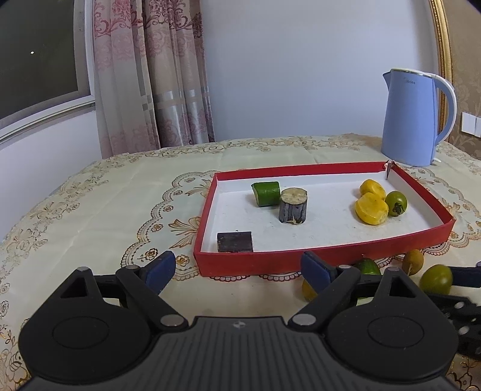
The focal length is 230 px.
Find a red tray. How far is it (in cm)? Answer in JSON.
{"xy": [345, 258], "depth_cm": 19.4}
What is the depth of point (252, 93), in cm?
118.4
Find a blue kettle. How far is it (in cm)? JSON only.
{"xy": [414, 120], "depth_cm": 37.6}
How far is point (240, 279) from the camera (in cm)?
21.0
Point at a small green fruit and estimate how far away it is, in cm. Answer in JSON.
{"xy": [396, 203], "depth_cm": 24.6}
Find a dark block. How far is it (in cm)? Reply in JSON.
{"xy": [235, 241], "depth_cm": 20.7}
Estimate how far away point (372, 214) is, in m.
0.25
